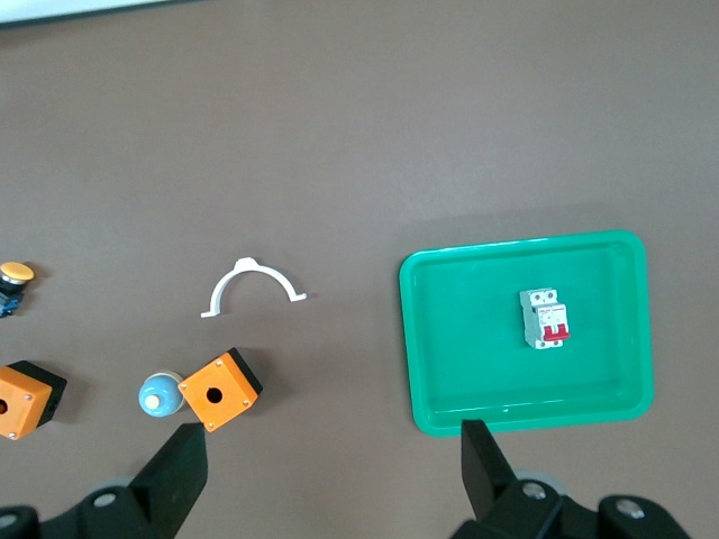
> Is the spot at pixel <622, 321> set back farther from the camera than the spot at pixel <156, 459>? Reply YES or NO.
YES
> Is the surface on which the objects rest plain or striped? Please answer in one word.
Plain
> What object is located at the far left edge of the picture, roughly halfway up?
A push button with a yellow-orange cap
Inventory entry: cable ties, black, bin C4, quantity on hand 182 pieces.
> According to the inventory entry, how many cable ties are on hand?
182 pieces
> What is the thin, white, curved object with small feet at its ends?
It appears to be an arch-shaped plastic handle or bracket.
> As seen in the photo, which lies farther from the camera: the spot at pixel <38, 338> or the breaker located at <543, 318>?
spot at pixel <38, 338>
